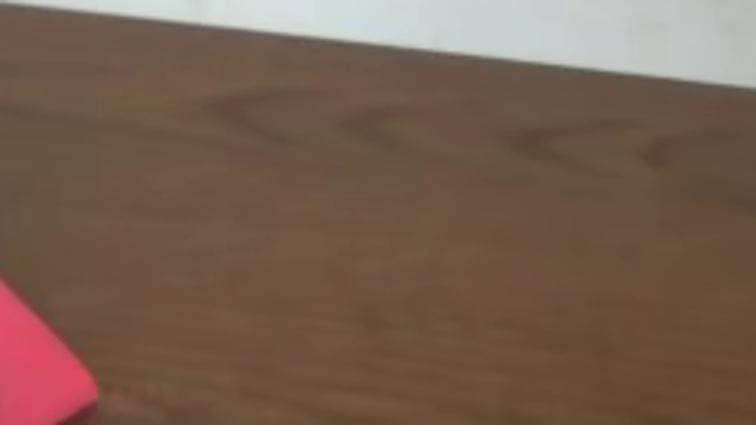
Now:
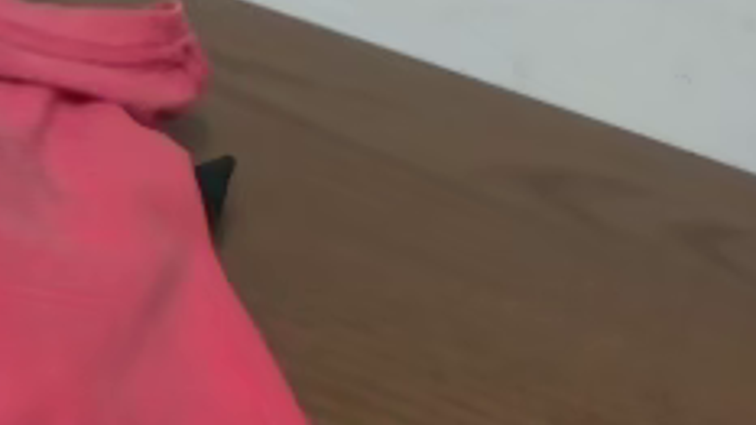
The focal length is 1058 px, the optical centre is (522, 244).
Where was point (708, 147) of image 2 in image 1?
[362, 33]
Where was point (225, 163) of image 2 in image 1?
out of view
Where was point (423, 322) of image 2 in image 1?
[153, 261]
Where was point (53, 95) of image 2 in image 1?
out of view
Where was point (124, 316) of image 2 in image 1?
out of view
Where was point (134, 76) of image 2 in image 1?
out of view
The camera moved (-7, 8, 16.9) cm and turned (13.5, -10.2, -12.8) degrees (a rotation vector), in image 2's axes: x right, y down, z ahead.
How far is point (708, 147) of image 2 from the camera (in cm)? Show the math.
Same point in image 1: (362, 33)
Lens distortion: small
Without the rotation = (362, 33) rotated by (-13.5, 10.2, 12.8) degrees = (574, 276)
Shift in x = 574 - 708 = -134 px
Pixels from centre = 574 - 522 = 52 px
Depth = (focal length * move right - pixels from centre * move ahead) / shift = (1058 * (-7) - 52 * 16.9) / (-134) = (-7406 - 878.8) / (-134) = -8284.8 / (-134) = 61.8 cm
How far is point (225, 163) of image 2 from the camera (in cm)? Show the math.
Same point in image 1: out of view, so can't triangulate
Estimated depth ~ 40.1 cm
